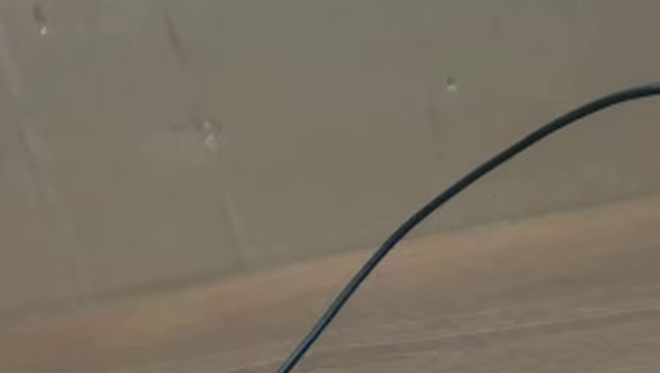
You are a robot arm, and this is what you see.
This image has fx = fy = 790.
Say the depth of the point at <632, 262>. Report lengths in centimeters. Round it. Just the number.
51
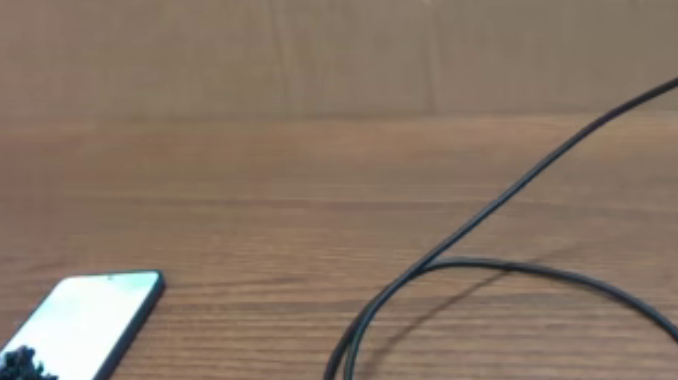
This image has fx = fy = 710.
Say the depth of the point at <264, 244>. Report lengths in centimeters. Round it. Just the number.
51
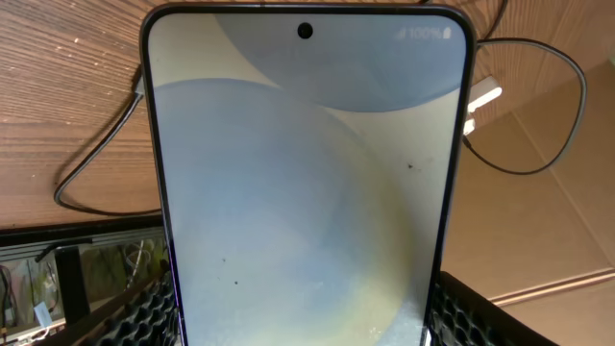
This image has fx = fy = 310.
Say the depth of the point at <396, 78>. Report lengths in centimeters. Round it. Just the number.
7
